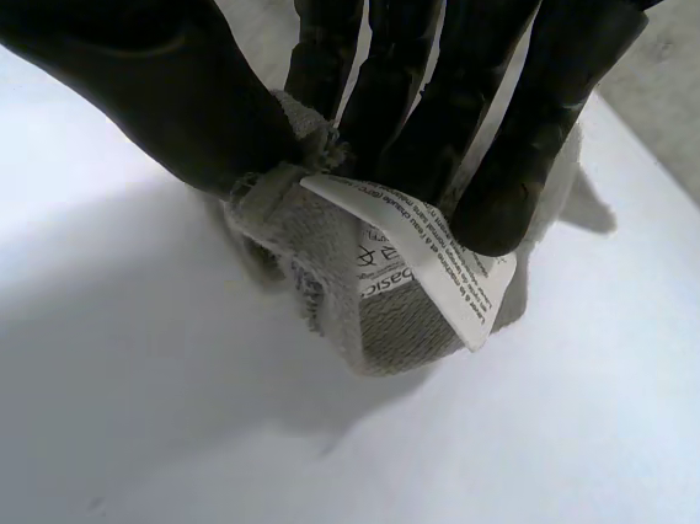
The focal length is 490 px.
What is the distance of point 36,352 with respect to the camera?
11.4cm

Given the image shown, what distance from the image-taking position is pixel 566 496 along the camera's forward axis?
18.6 centimetres

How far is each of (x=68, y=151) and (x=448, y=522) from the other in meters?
0.17

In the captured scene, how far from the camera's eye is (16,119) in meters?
0.14

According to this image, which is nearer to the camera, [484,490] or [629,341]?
[484,490]

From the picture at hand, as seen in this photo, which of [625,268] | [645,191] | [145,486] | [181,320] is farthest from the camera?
[645,191]

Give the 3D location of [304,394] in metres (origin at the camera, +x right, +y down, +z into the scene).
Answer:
(-0.014, 0.040, 0.148)

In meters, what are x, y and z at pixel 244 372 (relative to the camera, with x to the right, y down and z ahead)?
(-0.031, 0.032, 0.140)

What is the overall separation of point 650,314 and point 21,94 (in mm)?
342

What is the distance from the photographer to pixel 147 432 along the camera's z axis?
0.12 meters

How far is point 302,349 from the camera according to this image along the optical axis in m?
0.15

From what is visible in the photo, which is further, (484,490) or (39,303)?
(484,490)

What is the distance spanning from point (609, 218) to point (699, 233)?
19.4 cm

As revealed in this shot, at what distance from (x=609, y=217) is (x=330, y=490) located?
1.015 ft

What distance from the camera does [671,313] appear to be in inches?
12.85

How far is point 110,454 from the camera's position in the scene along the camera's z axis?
0.365 ft

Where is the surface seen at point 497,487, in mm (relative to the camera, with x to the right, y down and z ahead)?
(51, 78, 170)

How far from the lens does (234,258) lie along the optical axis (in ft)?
0.52

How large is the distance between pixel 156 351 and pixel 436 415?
0.318 ft

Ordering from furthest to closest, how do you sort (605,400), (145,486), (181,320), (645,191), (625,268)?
1. (645,191)
2. (625,268)
3. (605,400)
4. (181,320)
5. (145,486)

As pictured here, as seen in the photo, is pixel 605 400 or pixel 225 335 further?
pixel 605 400

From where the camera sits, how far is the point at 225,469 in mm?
124

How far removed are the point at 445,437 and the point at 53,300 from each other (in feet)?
0.42
